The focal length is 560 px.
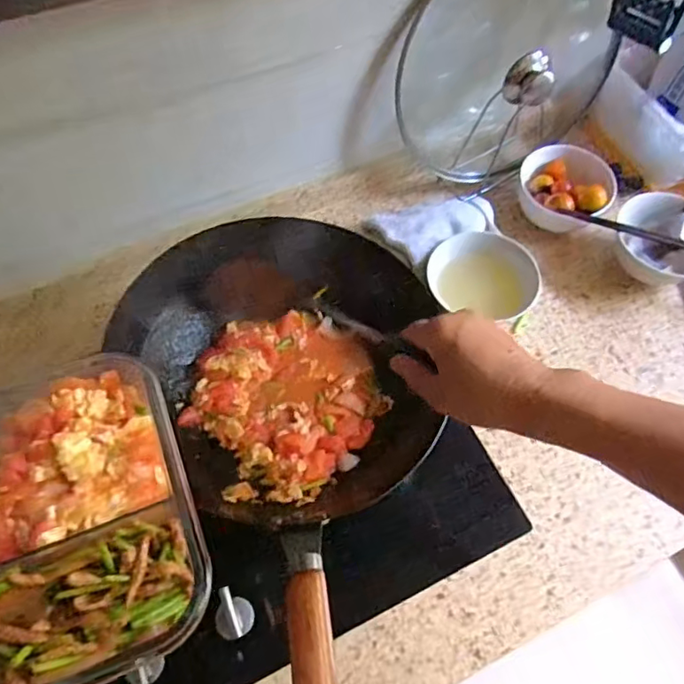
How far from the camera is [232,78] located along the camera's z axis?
695mm

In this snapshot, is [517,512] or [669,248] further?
[669,248]

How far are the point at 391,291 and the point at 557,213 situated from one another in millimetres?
264

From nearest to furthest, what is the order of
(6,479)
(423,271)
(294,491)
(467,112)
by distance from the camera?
(6,479) → (294,491) → (423,271) → (467,112)

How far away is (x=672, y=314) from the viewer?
72.9 cm

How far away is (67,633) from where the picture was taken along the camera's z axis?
1.007 feet

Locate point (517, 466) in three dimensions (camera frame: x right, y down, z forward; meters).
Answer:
(0.197, 0.140, 0.628)

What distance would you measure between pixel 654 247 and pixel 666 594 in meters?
0.916

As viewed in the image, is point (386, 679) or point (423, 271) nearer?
point (386, 679)

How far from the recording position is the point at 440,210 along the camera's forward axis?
2.406 feet

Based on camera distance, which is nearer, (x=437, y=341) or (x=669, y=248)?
(x=437, y=341)

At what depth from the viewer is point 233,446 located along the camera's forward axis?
21.52 inches

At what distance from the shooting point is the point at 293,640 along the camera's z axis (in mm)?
397

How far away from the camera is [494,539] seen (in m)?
0.611

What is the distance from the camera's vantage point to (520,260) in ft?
2.210

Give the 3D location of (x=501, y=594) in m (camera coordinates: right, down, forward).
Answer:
(0.162, 0.257, 0.571)

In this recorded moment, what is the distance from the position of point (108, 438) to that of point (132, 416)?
0.026 metres

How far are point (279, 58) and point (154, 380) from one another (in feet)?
1.590

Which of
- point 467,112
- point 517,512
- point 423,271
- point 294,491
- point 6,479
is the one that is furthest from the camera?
point 467,112

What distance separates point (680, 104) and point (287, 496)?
2.559 feet

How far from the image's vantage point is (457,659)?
544 millimetres

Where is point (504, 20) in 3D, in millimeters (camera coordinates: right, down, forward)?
(201, -396, 691)

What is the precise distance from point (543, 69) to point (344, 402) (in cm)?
45.6
